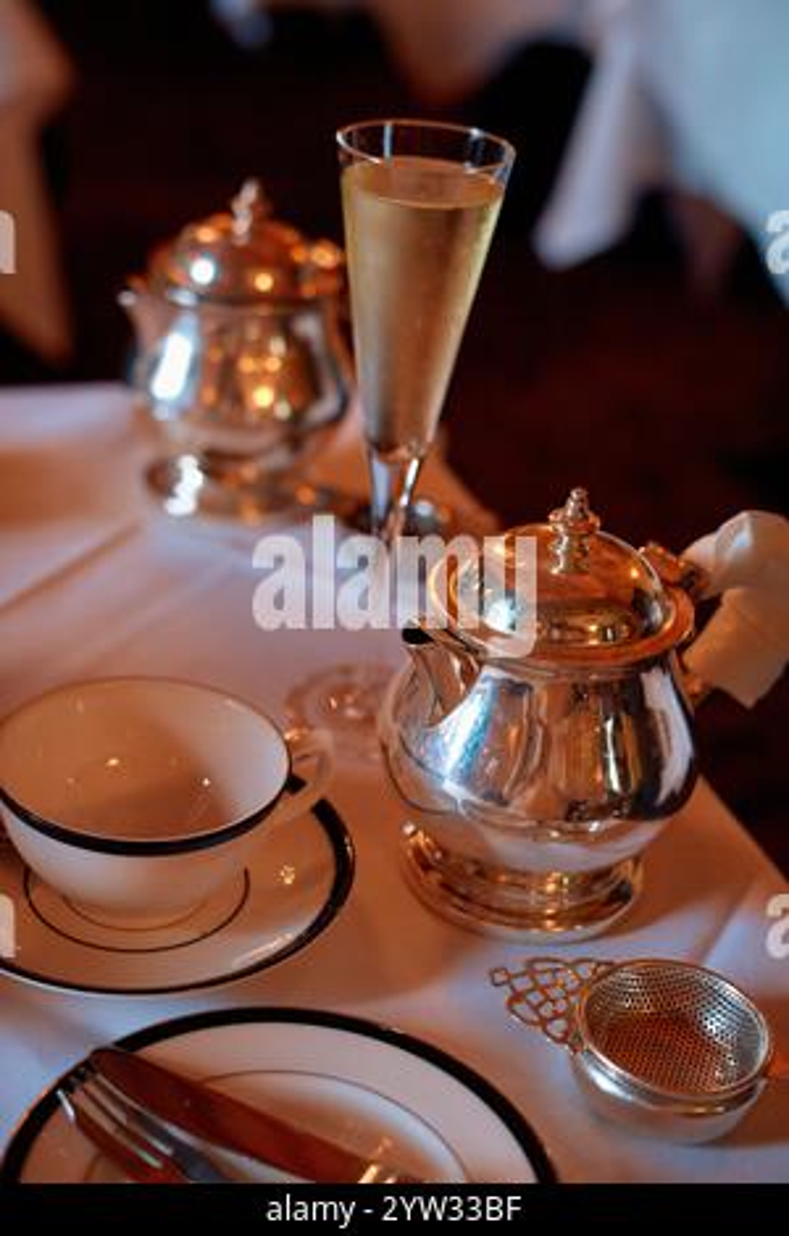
How much does the strainer mesh bowl @ column 674, row 1026 measure along its longest side? Reply in plain English.
Answer: 5.5 cm or so.
So how far is the champagne flute @ column 406, row 332 from the teapot lid @ column 561, row 593? Reply in plain English.
Answer: It's about 16.2 cm.
Compute the depth of the champagne flute @ column 406, row 332 in camera coordinates. Reply in plain English.
Answer: I'd say 82.4 cm.
